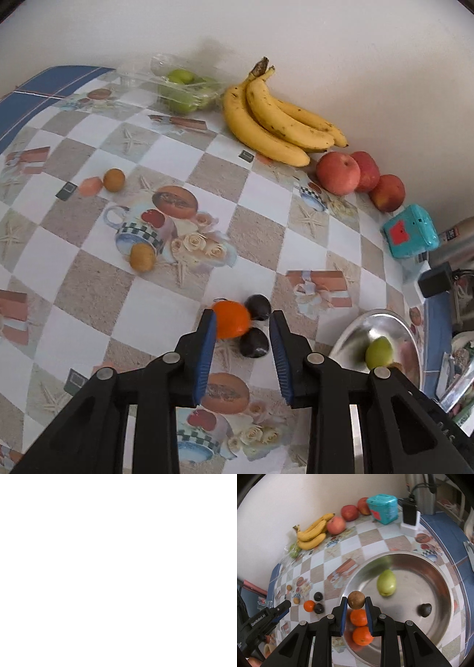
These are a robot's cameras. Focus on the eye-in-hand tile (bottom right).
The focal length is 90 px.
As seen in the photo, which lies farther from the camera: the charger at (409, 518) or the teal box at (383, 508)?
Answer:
The teal box.
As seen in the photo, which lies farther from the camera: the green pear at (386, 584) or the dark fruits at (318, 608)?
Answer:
The dark fruits.
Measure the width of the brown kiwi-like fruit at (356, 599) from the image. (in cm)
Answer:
Approximately 2.2 cm.
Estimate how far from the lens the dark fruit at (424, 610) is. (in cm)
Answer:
Approximately 11.7 cm.
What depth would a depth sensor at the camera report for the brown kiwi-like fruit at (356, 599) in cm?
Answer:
Approximately 11.0 cm.
